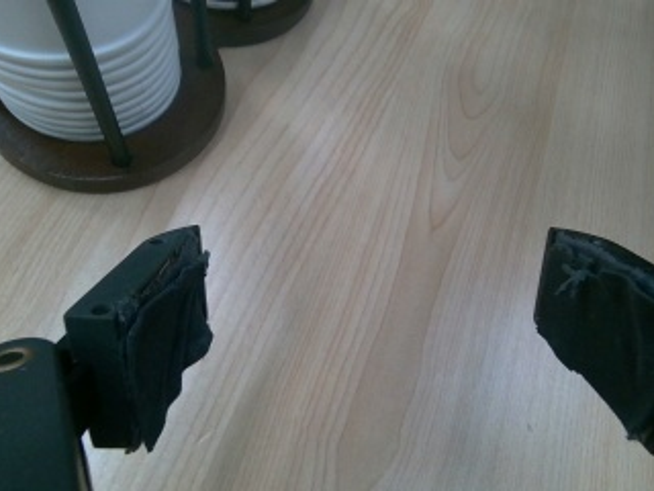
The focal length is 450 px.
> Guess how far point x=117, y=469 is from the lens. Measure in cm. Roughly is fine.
roughly 15 centimeters
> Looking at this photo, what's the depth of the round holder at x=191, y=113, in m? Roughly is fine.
roughly 0.20 meters
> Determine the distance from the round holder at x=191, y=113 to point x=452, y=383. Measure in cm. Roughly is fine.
roughly 16 centimeters
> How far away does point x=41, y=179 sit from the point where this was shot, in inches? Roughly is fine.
roughly 7 inches
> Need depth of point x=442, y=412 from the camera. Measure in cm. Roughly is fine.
roughly 18 centimeters
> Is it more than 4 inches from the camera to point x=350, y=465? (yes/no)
yes
